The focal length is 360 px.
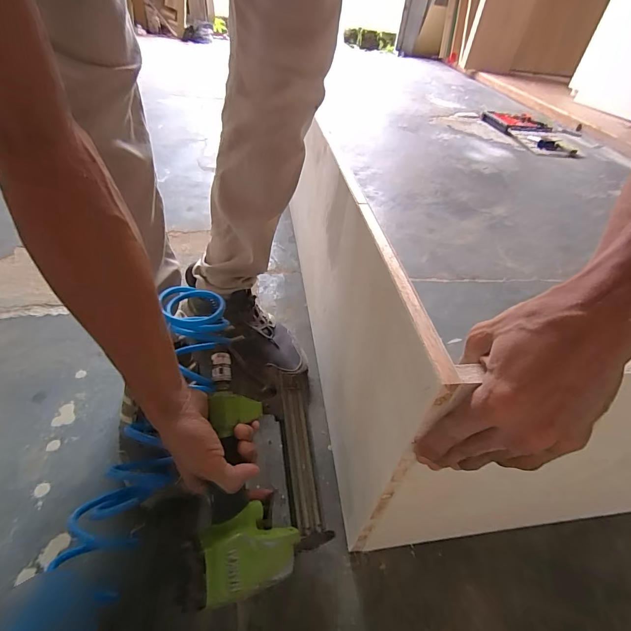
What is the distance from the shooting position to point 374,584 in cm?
42.6

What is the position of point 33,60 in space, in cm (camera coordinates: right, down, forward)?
(-16.6, -15.0, 21.1)

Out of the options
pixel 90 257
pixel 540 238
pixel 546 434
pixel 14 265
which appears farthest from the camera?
pixel 540 238

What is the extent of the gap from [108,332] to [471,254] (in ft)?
3.130

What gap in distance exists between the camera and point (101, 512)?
0.379 m

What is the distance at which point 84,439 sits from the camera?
0.519 m

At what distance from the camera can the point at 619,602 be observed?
430mm

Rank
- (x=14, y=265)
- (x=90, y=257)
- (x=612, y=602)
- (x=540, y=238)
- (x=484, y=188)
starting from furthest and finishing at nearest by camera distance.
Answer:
(x=484, y=188) → (x=540, y=238) → (x=14, y=265) → (x=612, y=602) → (x=90, y=257)

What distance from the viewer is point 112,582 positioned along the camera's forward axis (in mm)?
404

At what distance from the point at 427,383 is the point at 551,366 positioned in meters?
0.072

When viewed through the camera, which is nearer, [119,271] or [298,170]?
[119,271]

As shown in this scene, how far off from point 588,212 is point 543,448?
146.5cm

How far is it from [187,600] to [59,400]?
39.3cm

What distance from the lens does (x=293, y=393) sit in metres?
0.475

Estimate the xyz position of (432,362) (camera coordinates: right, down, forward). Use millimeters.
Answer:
(77, 31, 238)

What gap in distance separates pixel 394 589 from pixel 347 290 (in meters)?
0.359

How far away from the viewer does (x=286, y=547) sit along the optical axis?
37.3cm

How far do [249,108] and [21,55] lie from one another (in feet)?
0.864

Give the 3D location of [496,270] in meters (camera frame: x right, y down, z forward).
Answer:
(0.478, -0.120, 0.949)

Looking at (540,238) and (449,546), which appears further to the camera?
(540,238)

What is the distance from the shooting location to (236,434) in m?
0.399

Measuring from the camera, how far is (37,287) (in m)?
0.726

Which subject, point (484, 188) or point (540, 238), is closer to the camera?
point (540, 238)
